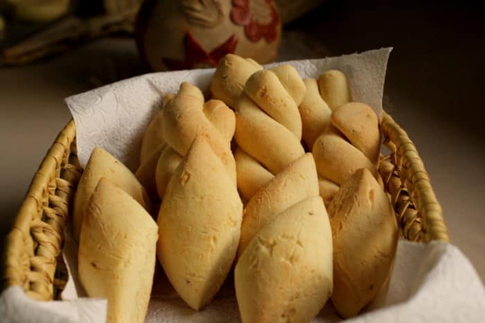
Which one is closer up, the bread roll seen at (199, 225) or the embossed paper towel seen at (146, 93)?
bread roll

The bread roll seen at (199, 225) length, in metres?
0.092

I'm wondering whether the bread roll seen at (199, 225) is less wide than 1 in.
no

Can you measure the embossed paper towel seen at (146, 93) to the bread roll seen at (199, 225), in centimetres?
15.7

